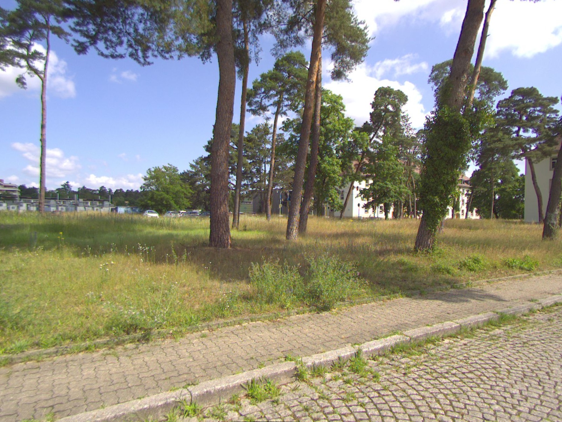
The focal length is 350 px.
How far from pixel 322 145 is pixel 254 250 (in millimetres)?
38306

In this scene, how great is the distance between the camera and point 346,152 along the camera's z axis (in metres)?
50.7

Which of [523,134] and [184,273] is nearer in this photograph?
[184,273]

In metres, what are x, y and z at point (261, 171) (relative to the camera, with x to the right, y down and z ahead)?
(-4.22, -8.00, 73.49)

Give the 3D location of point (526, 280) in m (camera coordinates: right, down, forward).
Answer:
(5.69, 1.56, 8.28)

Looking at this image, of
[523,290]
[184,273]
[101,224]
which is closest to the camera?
[184,273]

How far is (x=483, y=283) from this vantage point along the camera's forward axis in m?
7.68

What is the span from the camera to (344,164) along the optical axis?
48241 mm

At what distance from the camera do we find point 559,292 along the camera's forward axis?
7305 millimetres

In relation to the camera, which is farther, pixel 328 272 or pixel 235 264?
pixel 235 264

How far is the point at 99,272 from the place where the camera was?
582 cm

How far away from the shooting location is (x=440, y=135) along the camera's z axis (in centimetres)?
1001

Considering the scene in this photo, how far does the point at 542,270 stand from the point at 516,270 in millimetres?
1318

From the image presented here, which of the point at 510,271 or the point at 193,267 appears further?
the point at 510,271

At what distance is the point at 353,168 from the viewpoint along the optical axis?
49434 millimetres

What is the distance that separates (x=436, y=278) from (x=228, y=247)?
20.0 feet

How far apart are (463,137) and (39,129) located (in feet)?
124

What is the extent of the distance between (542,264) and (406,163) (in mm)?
60901

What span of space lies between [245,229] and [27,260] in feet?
43.6

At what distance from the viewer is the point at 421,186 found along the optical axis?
10.2 m

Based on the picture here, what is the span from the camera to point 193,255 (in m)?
8.47

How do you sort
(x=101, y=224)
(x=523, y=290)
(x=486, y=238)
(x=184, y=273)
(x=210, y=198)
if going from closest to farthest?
(x=184, y=273) → (x=523, y=290) → (x=210, y=198) → (x=486, y=238) → (x=101, y=224)

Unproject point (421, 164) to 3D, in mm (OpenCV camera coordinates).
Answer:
(4110, -1318, 10351)
